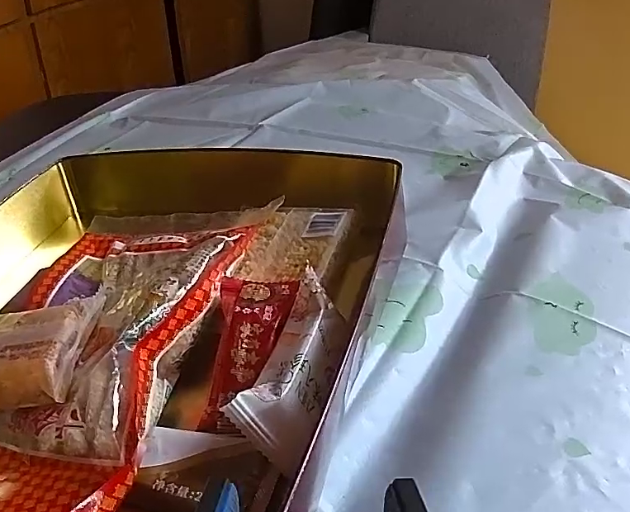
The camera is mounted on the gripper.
Operator: From the camera's point of view, which is nearer: point (506, 192) or point (54, 139)?
Robot: point (506, 192)
Operator: I want to know how far point (26, 481) is from point (162, 270). Answer in millimetres.
Robot: 120
Operator: Tell me the distance from the viewpoint to point (350, 183). Answer in millimetres.
Robot: 330
Operator: Distance of point (162, 270) from the lens? Answer in millimetres.
Robot: 245
Operator: Could you work out the distance between point (224, 473) and point (207, 118)? Answer in millimetres.
Robot: 468
Operator: In this picture, how far from the camera is point (26, 481)? Answer in millimetres.
Robot: 170
Operator: How far into the scene is point (224, 473), counting from the camera? Answer in millimetres.
Robot: 175
